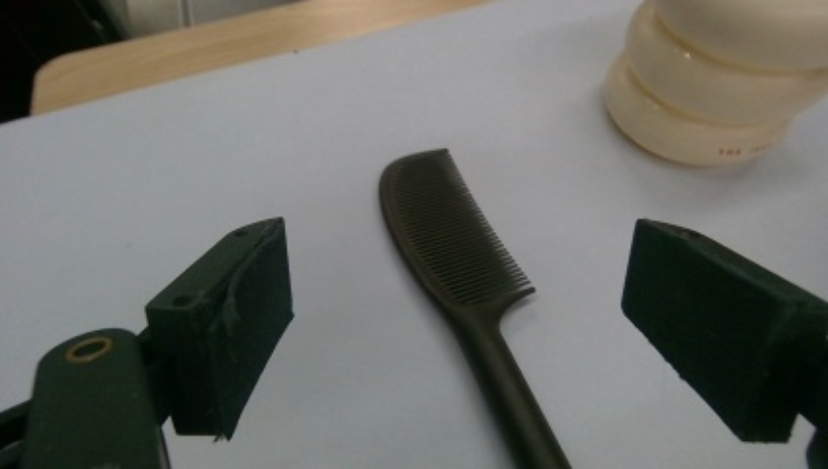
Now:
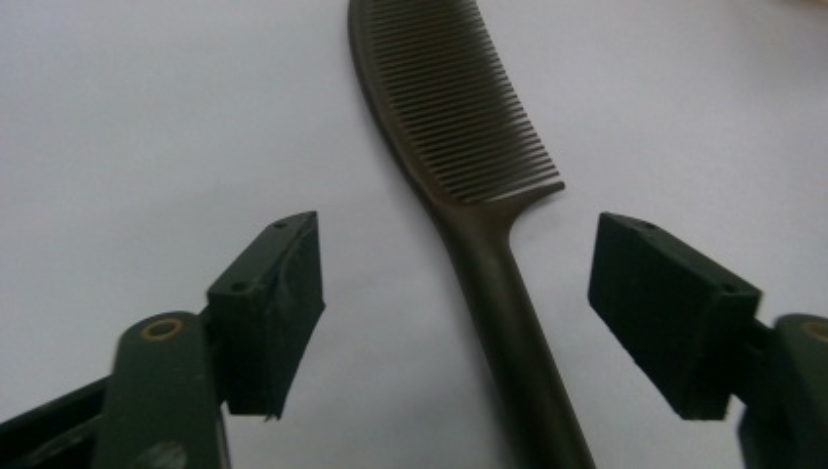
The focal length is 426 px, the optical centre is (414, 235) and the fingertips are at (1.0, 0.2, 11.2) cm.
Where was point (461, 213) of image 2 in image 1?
[464, 311]
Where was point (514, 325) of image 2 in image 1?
[511, 389]
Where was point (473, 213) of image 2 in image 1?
[472, 310]
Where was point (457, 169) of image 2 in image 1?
[460, 282]
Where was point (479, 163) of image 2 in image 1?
[474, 277]
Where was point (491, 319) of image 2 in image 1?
[492, 382]
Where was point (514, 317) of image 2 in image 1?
[511, 381]
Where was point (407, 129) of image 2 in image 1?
[421, 256]
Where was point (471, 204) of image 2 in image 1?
[471, 305]
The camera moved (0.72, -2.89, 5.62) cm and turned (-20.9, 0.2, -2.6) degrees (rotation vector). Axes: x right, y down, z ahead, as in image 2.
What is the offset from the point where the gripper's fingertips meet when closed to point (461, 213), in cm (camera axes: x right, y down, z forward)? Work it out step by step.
In image 1: (464, 311)
Lens distortion: small
Without the rotation = (464, 311) rotated by (20.9, -0.2, 2.6) degrees = (463, 156)
Parallax in y = 156 - 213 = -57 px
Pixels from centre = 156 - 235 = -79 px
Depth = (focal length * move down - pixels from centre * move ahead) / parallax = (426 * (-2.89) - (-79) * 5.62) / (-57) = (-1231.14 - (-443.98)) / (-57) = -787.16 / (-57) = 13.8 cm
Right of the camera = (x - centre x) * depth / focal length = (461 - 414) * 13.8 / 426 = 1.5 cm
Down from the camera = (y - centre y) * depth / focal length = (213 - 235) * 13.8 / 426 = -0.7 cm
Offset = (right, down, depth) - fingertips = (1.5, -0.7, 13.8) - (1.0, 0.2, 11.2) = (0.5, -0.9, 2.6) cm
Would the fingertips close on that exact spot? no
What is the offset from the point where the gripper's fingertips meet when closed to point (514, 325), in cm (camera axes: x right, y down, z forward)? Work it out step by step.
In image 1: (511, 389)
Lens distortion: small
Without the rotation = (511, 389) rotated by (20.9, -0.2, 2.6) degrees = (500, 231)
Parallax in y = 231 - 325 = -94 px
Pixels from centre = 231 - 235 = -4 px
Depth = (focal length * move down - pixels from centre * move ahead) / parallax = (426 * (-2.89) - (-4) * 5.62) / (-94) = (-1231.14 - (-22.48)) / (-94) = -1208.66 / (-94) = 12.9 cm
Right of the camera = (x - centre x) * depth / focal length = (514 - 414) * 12.9 / 426 = 3.0 cm
Down from the camera = (y - centre y) * depth / focal length = (325 - 235) * 12.9 / 426 = 2.7 cm
Offset = (right, down, depth) - fingertips = (3.0, 2.7, 12.9) - (1.0, 0.2, 11.2) = (2.0, 2.5, 1.7) cm
Would the fingertips close on that exact spot? no
